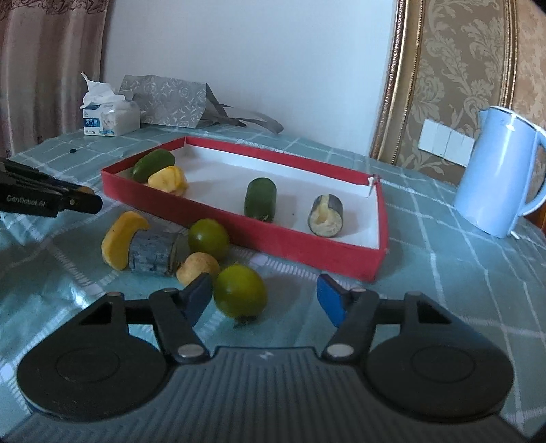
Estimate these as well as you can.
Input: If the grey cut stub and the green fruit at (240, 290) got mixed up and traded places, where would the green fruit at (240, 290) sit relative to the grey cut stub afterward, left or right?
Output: left
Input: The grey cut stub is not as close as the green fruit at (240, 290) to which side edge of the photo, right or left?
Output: right
